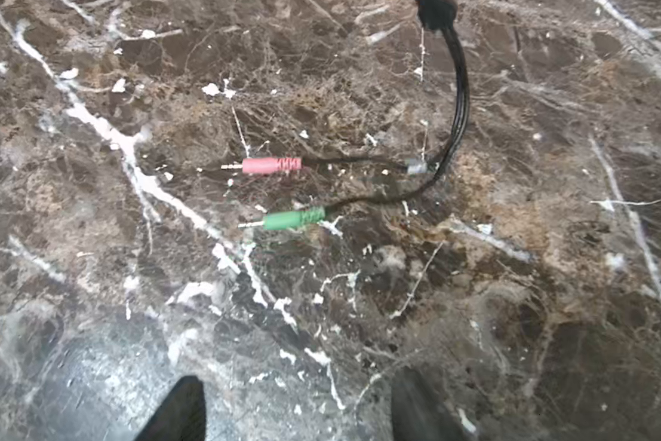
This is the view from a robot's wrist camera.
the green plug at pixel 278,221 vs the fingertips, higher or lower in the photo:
higher
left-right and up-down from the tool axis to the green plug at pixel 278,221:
0.9cm left, then 4.1cm down
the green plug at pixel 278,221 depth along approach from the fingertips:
12.6cm
